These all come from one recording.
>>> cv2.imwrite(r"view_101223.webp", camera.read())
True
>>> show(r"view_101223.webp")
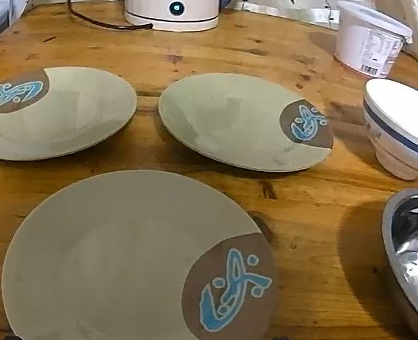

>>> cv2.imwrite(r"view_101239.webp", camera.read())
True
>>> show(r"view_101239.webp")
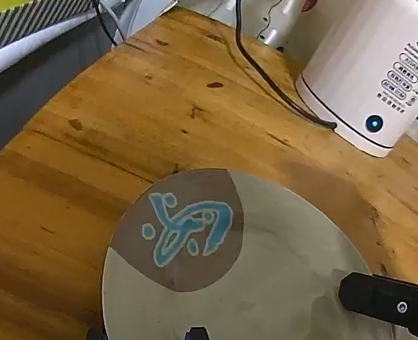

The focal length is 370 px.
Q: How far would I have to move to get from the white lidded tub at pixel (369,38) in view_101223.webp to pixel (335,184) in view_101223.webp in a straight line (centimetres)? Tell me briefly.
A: About 29.2cm apart.
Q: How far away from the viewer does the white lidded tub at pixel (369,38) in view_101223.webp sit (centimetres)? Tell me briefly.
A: Depth: 46.6cm.
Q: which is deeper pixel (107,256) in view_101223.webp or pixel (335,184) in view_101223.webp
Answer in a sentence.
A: That's pixel (335,184) in view_101223.webp.
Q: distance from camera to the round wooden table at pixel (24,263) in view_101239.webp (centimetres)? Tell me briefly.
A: Depth: 14.9cm.
